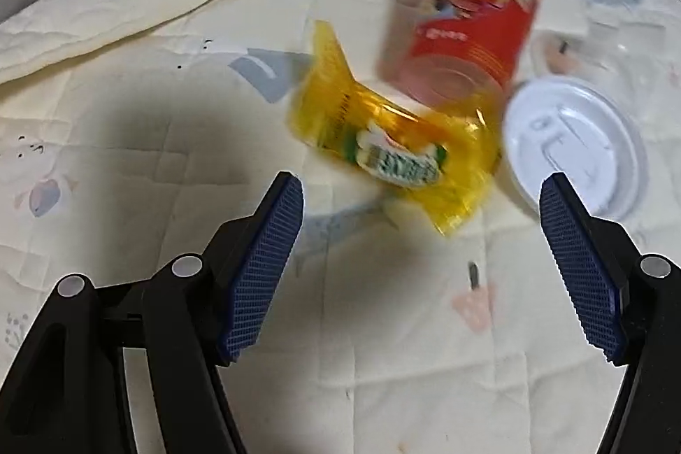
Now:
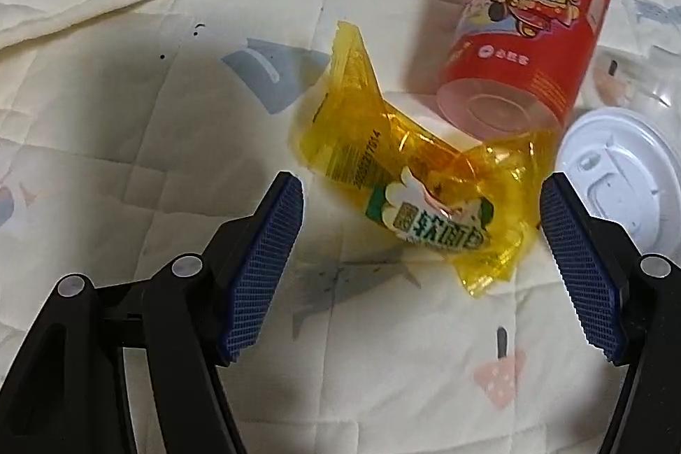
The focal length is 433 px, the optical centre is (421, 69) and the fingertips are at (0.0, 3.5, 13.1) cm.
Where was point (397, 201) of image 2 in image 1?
[366, 145]
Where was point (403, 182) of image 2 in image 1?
[369, 129]
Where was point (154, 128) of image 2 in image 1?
[177, 122]
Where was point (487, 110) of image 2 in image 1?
[441, 83]
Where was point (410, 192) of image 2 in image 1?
[375, 137]
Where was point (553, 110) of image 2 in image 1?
[492, 75]
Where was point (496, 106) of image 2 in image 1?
[448, 79]
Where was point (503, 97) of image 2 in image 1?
[451, 69]
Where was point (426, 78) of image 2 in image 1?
[395, 67]
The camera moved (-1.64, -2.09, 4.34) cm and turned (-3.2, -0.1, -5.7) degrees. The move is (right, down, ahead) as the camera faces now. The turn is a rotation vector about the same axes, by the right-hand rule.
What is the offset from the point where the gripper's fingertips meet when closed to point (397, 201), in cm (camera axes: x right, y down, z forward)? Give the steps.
In image 1: (366, 145)
Lens distortion: small
With the camera's turn undone = (366, 145) rotated by (3.2, 0.1, 5.7) degrees = (361, 115)
Parallax in y = 115 - 201 = -86 px
Pixels from centre = 115 - 69 = 46 px
Depth = (focal length * move down - pixels from centre * move ahead) / parallax = (433 * (-2.09) - 46 * 4.34) / (-86) = (-904.97 - 199.64) / (-86) = -1104.61 / (-86) = 12.8 cm
Right of the camera = (x - centre x) * depth / focal length = (397 - 421) * 12.8 / 433 = -0.7 cm
Down from the camera = (y - centre y) * depth / focal length = (201 - 69) * 12.8 / 433 = 3.9 cm
From the fingertips = (right, down, depth) - fingertips = (-0.7, 3.9, 12.8) - (0.0, 3.5, 13.1) = (-0.7, 0.4, -0.3) cm
Between the fingers? yes
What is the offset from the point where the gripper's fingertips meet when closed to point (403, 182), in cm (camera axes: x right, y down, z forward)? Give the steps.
In image 1: (369, 129)
Lens distortion: small
With the camera's turn undone = (369, 129) rotated by (3.2, 0.1, 5.7) degrees = (366, 99)
Parallax in y = 99 - 182 = -83 px
Pixels from centre = 99 - 69 = 30 px
Depth = (focal length * move down - pixels from centre * move ahead) / parallax = (433 * (-2.09) - 30 * 4.34) / (-83) = (-904.97 - 130.2) / (-83) = -1035.17 / (-83) = 12.5 cm
Right of the camera = (x - centre x) * depth / focal length = (403 - 421) * 12.5 / 433 = -0.5 cm
Down from the camera = (y - centre y) * depth / focal length = (182 - 69) * 12.5 / 433 = 3.3 cm
From the fingertips = (right, down, depth) - fingertips = (-0.5, 3.3, 12.5) - (0.0, 3.5, 13.1) = (-0.5, -0.2, -0.6) cm
Between the fingers? yes
